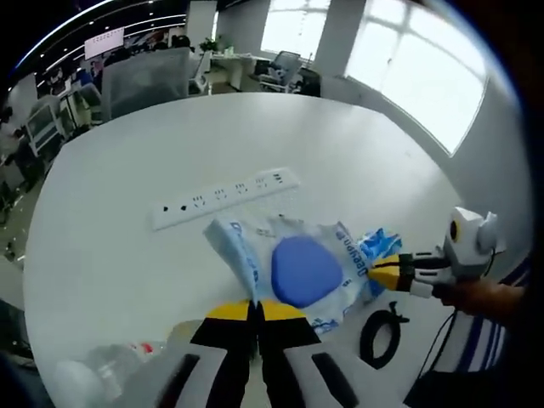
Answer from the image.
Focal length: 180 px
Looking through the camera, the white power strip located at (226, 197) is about 32.2 cm away.
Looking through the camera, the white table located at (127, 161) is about 35.2 cm away.
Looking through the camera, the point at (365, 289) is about 24.5 cm away.
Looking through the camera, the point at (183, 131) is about 43.2 cm away.
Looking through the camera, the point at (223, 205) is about 31.2 cm away.
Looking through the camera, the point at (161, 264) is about 24.0 cm away.
